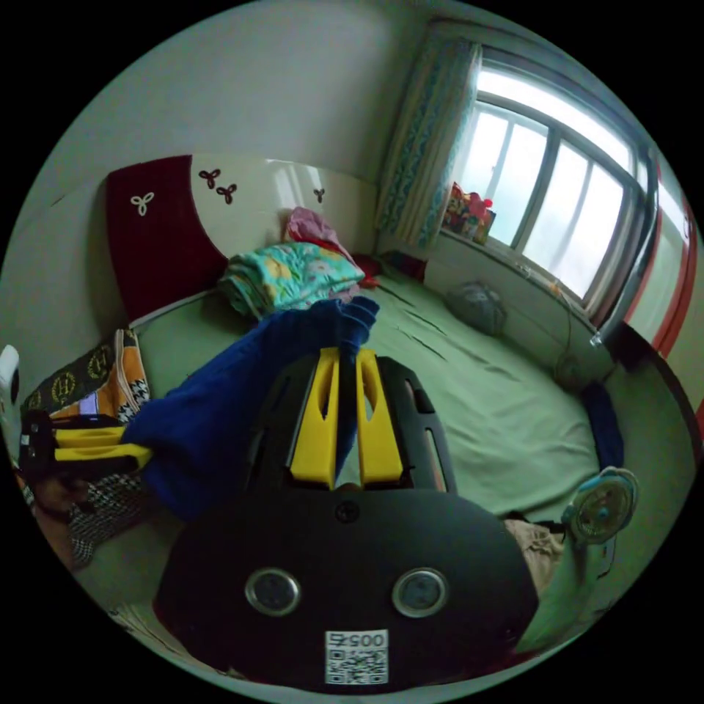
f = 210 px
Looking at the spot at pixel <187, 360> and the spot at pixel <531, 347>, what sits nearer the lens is the spot at pixel <187, 360>.
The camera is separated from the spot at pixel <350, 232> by 145.0cm.
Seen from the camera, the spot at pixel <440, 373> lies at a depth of 87.6cm.
